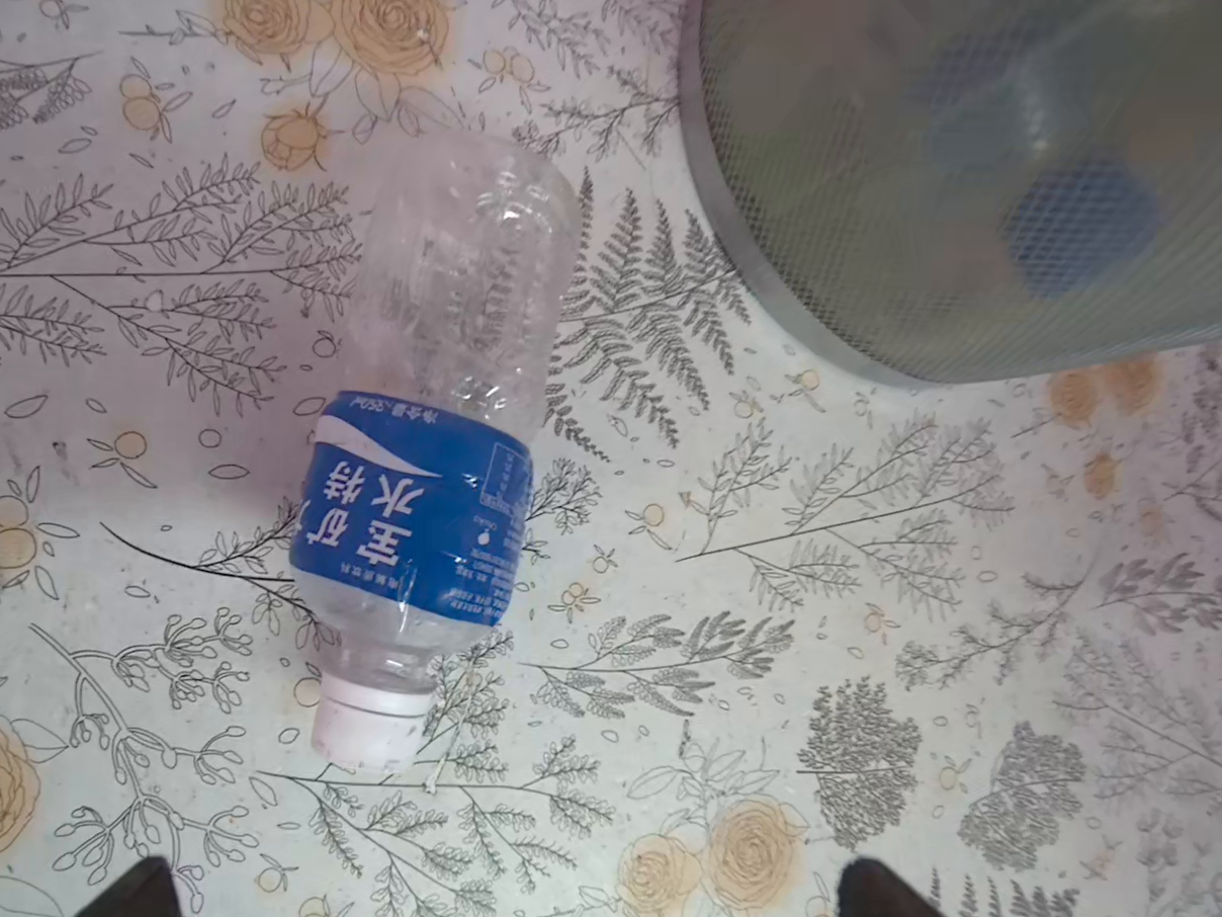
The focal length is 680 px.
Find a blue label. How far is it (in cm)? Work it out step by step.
Location: (417, 480)
Edge pixels: (305, 482), (524, 530)
Size in pixels = sqrt((524 - 305)**2 + (530 - 482)**2) = 224 px
Physical size ~ 5.8 cm
Depth = focal length * physical size / size in pixels = 680 * 5.8 / 224 = 17.6 cm
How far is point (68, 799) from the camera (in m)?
0.200
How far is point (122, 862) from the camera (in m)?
0.203
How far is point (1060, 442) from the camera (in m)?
0.315
